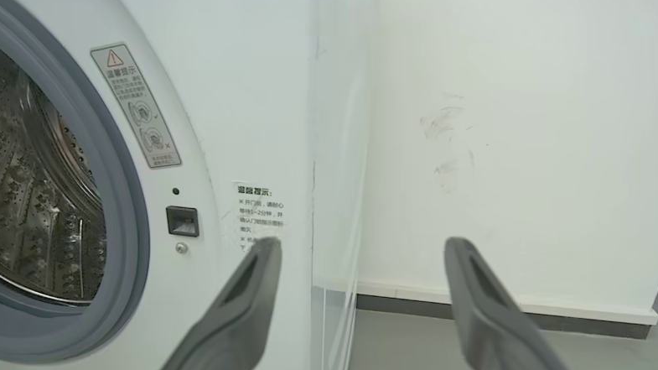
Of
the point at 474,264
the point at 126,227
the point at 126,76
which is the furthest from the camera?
the point at 126,227

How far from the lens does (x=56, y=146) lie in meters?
0.744

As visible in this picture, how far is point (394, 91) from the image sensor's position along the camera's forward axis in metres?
0.853

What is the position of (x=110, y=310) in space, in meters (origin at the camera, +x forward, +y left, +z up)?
(0.349, 0.184, -0.106)

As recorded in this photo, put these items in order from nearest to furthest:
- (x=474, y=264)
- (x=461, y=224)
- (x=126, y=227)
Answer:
1. (x=474, y=264)
2. (x=126, y=227)
3. (x=461, y=224)

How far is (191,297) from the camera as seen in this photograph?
0.332 m

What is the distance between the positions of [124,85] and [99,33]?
33 mm

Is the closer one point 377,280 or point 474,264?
point 474,264

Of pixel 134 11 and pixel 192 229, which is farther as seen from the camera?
pixel 192 229

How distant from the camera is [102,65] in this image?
28.3 cm

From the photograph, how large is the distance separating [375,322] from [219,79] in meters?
0.826

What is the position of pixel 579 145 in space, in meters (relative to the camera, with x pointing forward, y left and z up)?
(0.809, -0.506, 0.081)

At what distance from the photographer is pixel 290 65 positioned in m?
0.242

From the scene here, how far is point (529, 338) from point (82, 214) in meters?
0.813

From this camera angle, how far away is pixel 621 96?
77.1 cm

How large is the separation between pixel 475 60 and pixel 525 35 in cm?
9.7

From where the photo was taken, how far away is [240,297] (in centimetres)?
8.9

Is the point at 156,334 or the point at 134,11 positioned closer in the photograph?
the point at 134,11

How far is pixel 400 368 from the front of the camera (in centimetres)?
81.3

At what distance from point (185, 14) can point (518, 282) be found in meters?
0.905

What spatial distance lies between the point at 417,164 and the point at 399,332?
38.6cm

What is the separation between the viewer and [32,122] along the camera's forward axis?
725 millimetres

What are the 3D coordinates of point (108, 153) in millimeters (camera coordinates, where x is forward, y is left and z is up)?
(301, 153, 22)
